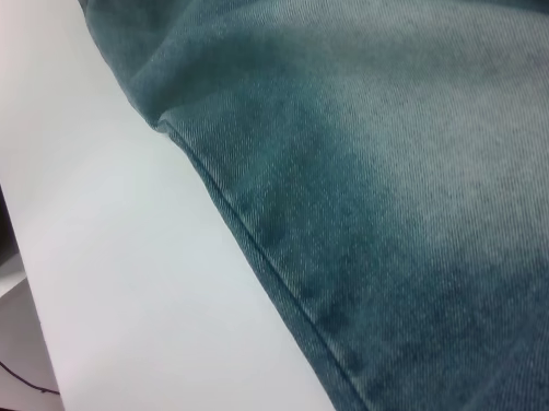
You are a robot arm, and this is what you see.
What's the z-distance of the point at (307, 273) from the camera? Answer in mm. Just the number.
255
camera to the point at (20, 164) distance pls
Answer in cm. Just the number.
38.5
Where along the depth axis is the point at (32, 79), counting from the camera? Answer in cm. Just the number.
41.2
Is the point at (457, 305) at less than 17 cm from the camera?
no
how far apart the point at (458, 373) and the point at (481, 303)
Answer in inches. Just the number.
0.9
